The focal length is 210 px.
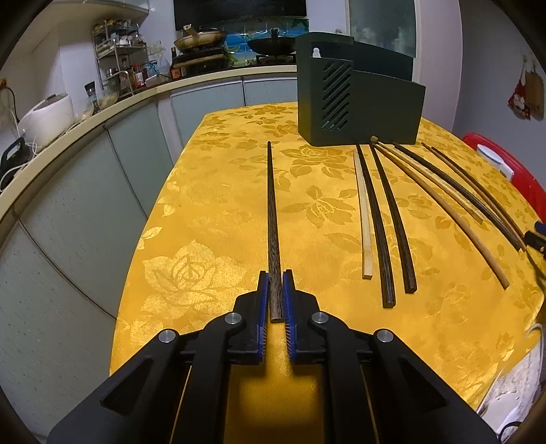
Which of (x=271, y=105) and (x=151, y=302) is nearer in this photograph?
(x=151, y=302)

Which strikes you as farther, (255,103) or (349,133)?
(255,103)

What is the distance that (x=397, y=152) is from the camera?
0.852 feet

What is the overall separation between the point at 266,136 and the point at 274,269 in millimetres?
245

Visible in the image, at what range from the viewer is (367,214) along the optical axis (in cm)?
16.7

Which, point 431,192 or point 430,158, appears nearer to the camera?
point 431,192

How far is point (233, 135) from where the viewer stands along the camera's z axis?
329 millimetres

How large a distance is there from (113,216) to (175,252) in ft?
1.906

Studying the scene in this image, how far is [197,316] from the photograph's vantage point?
0.378ft

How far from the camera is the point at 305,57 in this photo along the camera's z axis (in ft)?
0.667

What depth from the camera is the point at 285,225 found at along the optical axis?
0.167 m

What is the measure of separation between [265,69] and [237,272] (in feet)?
3.237

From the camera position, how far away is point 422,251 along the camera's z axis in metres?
0.137

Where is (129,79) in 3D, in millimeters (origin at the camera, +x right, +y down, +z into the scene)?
(-776, -796, 725)

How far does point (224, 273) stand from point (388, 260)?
0.115 m

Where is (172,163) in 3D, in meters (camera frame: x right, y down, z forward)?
(-0.563, -0.357, 1.055)

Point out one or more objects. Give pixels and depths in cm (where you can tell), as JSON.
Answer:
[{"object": "kitchen counter", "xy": [102, 113]}, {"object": "dark wooden chopstick", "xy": [271, 211], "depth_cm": 17.9}, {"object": "dark green utensil holder", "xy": [354, 102], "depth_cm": 23.4}]

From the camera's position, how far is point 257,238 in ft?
0.522
